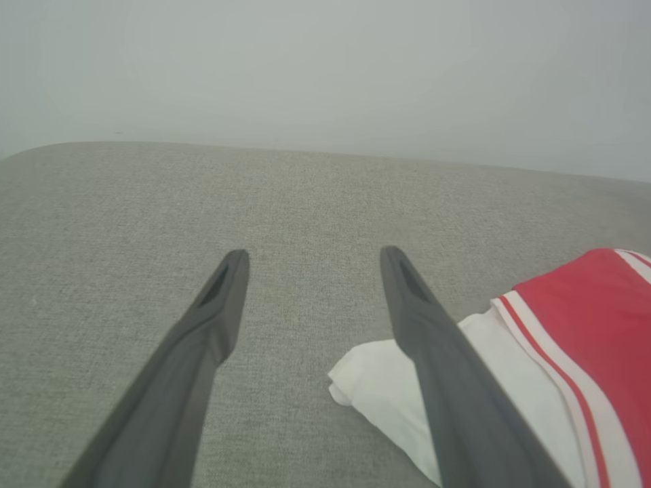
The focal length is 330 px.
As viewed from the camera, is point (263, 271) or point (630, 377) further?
point (263, 271)

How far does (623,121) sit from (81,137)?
96.6 centimetres

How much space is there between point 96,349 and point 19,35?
22.55 inches

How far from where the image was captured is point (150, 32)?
0.47 metres

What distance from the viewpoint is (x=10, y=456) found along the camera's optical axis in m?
0.15

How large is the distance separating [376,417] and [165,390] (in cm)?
13.3

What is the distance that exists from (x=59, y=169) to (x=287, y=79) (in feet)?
1.09

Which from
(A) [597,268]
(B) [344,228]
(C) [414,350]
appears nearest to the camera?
(C) [414,350]

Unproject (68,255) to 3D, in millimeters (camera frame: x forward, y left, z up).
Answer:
(241, 188, -9)

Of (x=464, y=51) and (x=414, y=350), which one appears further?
(x=464, y=51)

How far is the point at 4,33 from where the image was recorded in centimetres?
46.3

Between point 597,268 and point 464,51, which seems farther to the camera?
point 464,51

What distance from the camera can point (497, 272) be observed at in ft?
0.83

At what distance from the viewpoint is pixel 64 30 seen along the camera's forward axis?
464mm

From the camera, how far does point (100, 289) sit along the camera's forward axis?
0.22 m

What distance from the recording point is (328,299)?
0.735 ft

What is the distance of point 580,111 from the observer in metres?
0.54

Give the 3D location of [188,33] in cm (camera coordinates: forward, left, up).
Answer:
(47.0, 20.0, 30.9)

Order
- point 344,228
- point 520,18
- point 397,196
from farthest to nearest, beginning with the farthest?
point 520,18 → point 397,196 → point 344,228

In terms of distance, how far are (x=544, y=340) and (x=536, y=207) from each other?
0.20m

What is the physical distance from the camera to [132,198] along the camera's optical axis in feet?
0.98

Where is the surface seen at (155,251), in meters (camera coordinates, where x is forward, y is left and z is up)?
(0.247, 0.127, -0.006)

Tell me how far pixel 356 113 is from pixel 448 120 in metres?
0.16
